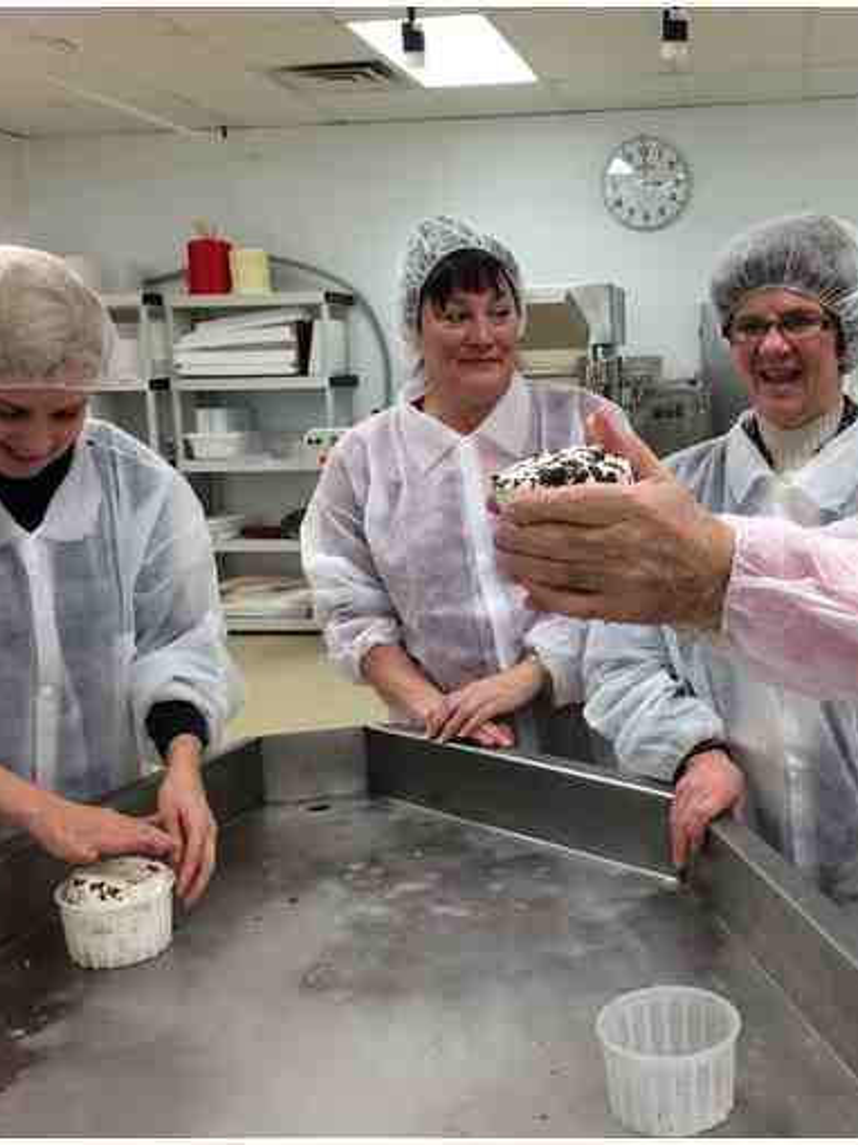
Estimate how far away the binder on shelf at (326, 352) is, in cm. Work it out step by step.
Endpoints: (328, 318), (328, 378)
Real size ~ 27.6 cm
Size in the image = 378 - 318 = 60 px
Focal length ~ 1180 px
Depth = focal length * real size / size in the image = 1180 * 27.6 / 60 = 542.8 cm
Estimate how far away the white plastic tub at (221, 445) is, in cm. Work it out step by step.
Endpoints: (184, 445), (260, 445)
Real size ~ 35.3 cm
Size in the image = 260 - 184 = 76 px
Depth = focal length * real size / size in the image = 1180 * 35.3 / 76 = 548.1 cm
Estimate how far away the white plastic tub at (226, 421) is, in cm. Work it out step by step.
Endpoints: (193, 419), (252, 419)
Real size ~ 27.6 cm
Size in the image = 252 - 193 = 59 px
Depth = focal length * real size / size in the image = 1180 * 27.6 / 59 = 552.0 cm
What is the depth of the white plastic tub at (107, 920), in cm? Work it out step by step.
Endpoints: (54, 900), (174, 900)
Real size ~ 13.0 cm
Size in the image = 174 - 54 = 120 px
Depth = focal length * real size / size in the image = 1180 * 13.0 / 120 = 127.8 cm
